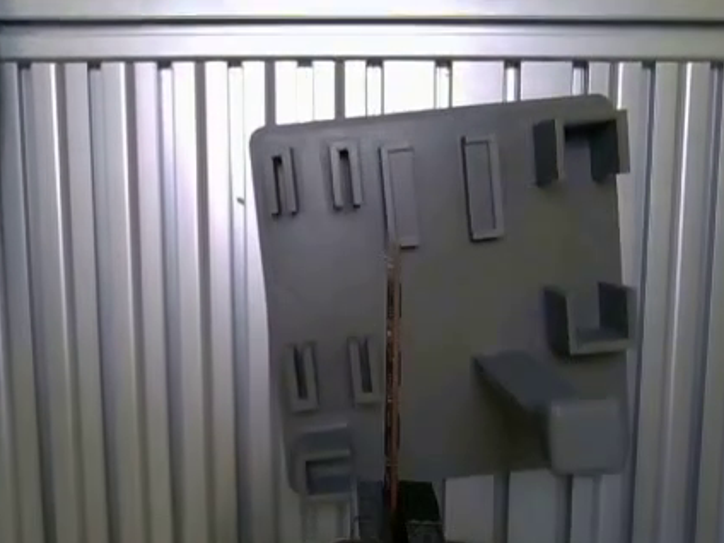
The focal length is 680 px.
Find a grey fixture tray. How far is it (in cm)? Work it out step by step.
Pixel: (494, 197)
Edge pixels: (435, 111), (468, 473)
Size in the image = sqrt((468 - 435)^2 + (473 - 111)^2) = 364 px
True size ≈ 21.3 cm
Depth = focal length * true size / size in the image = 680 * 21.3 / 364 = 39.8 cm
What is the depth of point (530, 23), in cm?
38.1
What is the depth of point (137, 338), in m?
0.40
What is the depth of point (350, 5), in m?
0.38
